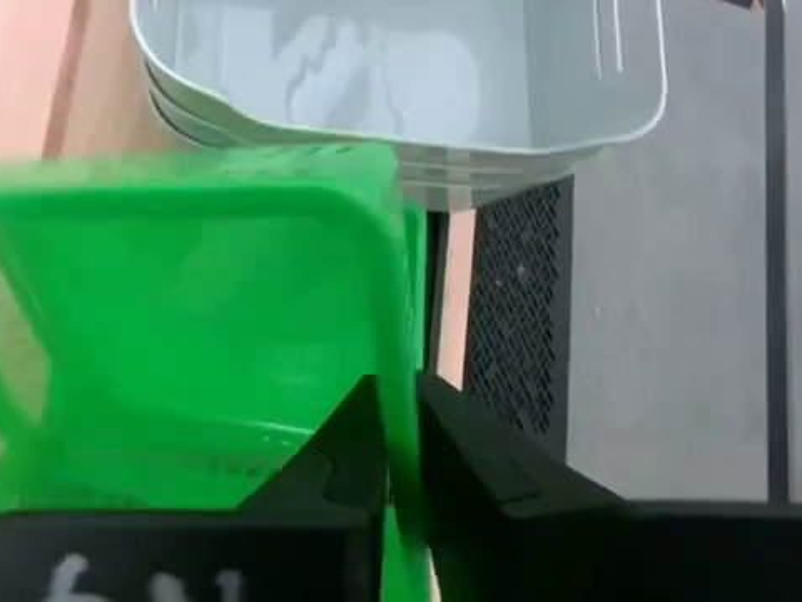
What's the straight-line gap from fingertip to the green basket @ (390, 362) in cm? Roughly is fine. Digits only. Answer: 3
